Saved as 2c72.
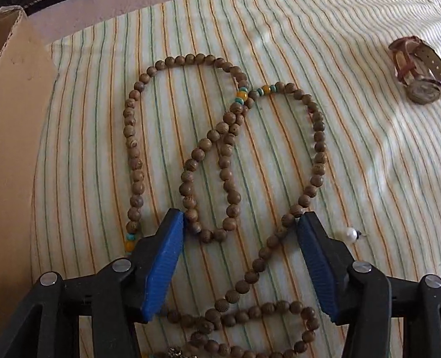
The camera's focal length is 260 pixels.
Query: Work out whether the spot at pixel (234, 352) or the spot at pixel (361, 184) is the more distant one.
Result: spot at pixel (361, 184)
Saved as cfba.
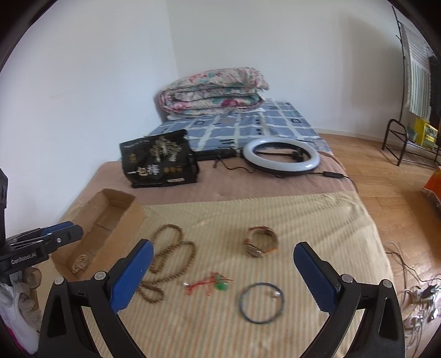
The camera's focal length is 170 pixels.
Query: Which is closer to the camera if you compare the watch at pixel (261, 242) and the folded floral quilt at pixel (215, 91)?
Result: watch
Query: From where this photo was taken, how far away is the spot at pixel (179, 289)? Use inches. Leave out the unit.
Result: 9.7
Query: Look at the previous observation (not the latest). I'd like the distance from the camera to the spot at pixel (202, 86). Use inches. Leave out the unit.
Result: 5.7
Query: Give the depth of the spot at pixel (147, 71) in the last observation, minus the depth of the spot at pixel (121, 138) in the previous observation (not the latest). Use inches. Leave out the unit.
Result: 29.5
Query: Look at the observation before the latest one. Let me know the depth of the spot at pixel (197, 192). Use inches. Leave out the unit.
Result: 5.0
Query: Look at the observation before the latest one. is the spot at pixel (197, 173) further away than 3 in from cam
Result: Yes.
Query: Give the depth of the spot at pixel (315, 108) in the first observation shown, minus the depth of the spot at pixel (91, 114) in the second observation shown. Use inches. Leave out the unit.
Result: -16.0
